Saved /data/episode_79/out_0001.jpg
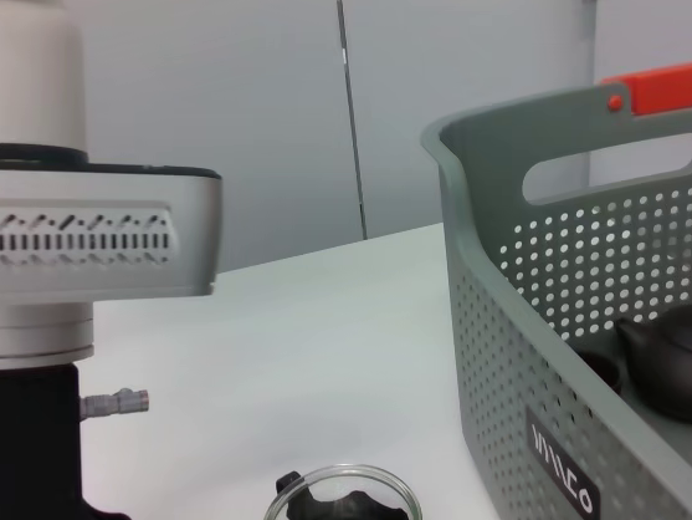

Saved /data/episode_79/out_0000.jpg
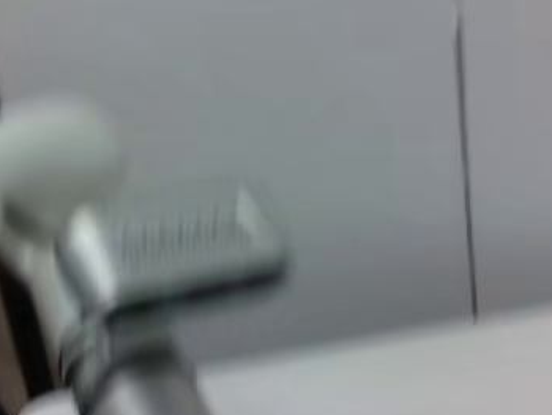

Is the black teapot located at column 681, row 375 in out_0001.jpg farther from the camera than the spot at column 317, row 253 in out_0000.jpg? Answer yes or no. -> no
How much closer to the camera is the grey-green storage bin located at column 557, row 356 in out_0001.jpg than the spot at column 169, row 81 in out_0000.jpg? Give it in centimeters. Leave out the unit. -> 51.9
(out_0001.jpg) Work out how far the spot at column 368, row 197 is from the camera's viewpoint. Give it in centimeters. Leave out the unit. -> 79.6
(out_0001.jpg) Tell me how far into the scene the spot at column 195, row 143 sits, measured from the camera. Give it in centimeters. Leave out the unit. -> 74.0
